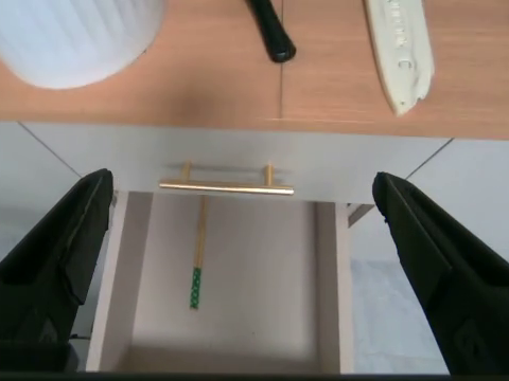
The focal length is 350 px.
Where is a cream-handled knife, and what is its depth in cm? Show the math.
Position in the image: (400, 53)
Opposite edges: (375, 59), (431, 49)
Apparent size = √((431 − 375)² + (59 − 49)²) = 57 px
Actual size ≈ 4.6 cm
Depth = focal length × actual size / apparent size = 350 × 4.6 / 57 = 28.2 cm
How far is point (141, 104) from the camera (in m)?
0.276
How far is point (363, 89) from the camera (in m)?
0.266
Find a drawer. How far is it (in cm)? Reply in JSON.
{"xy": [328, 286], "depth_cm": 53.8}
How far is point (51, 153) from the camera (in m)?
0.328
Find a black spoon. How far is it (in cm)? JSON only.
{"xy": [269, 30], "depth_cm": 28.2}
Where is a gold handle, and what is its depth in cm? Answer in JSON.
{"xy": [226, 187], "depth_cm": 37.9}
